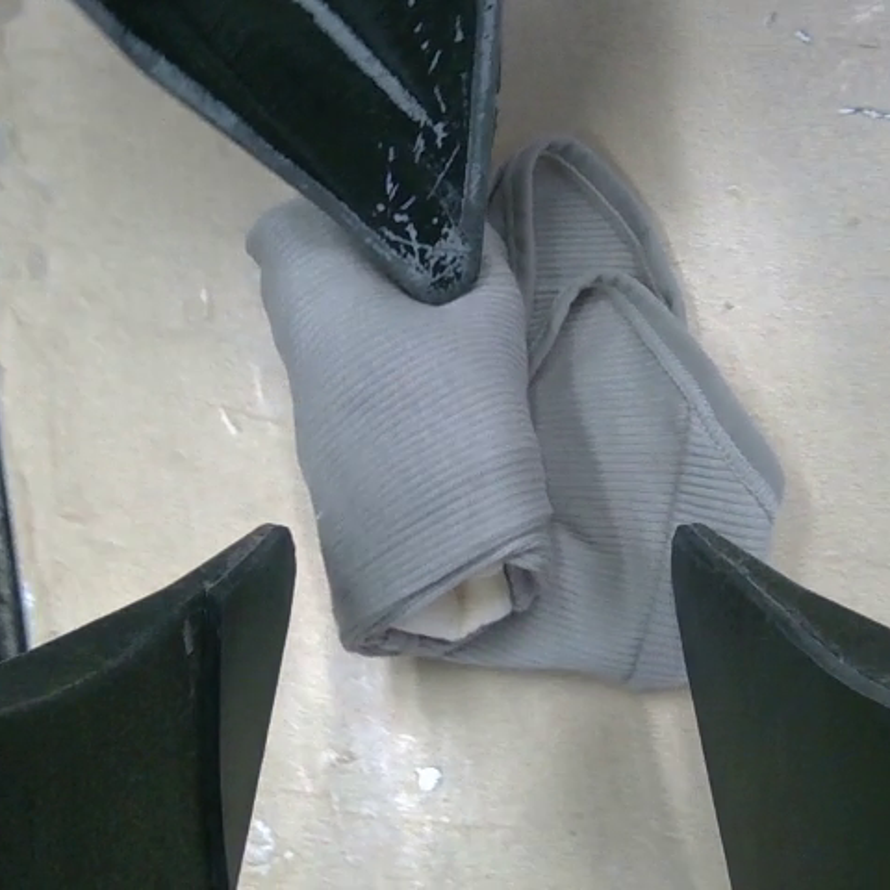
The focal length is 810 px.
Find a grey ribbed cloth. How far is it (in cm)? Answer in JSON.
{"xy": [527, 431], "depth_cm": 14.7}
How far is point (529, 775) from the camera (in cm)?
18.0
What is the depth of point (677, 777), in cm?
17.5
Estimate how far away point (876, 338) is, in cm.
17.4
